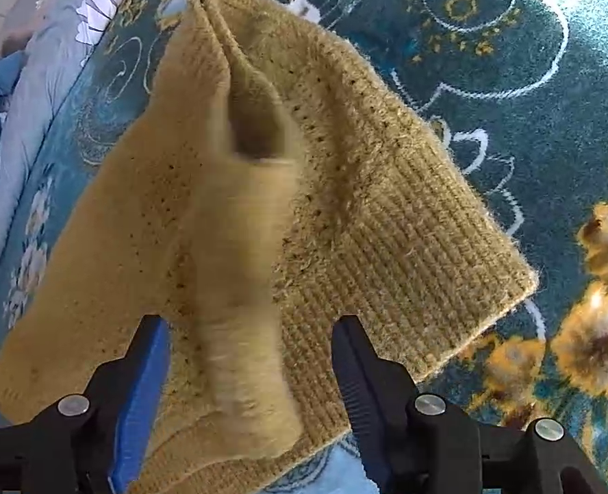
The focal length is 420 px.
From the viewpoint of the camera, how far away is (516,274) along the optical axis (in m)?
0.131

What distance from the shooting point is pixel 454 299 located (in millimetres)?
142

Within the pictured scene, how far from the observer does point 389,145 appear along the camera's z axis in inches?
6.27

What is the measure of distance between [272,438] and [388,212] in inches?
4.09

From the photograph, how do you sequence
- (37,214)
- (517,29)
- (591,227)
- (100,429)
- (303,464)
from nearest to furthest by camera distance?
1. (100,429)
2. (591,227)
3. (517,29)
4. (303,464)
5. (37,214)

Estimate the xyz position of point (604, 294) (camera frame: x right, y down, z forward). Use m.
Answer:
(0.116, 0.020, 0.130)

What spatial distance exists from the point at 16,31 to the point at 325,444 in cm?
82.2

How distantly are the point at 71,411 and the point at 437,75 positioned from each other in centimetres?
19.3

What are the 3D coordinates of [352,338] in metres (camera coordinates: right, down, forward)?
(0.013, 0.023, 0.105)

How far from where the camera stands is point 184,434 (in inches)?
7.44

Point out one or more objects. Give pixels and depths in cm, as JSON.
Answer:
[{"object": "bedspread", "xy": [556, 20], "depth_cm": 14.9}, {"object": "light blue flowered duvet", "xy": [85, 7], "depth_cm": 44.2}]

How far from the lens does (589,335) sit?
0.430 feet

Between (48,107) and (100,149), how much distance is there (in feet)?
0.653

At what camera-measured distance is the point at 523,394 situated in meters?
0.142

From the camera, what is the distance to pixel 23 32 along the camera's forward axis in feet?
1.898

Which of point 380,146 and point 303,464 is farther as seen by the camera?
point 303,464

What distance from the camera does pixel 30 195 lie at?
500 millimetres

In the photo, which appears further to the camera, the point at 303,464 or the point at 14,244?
the point at 14,244
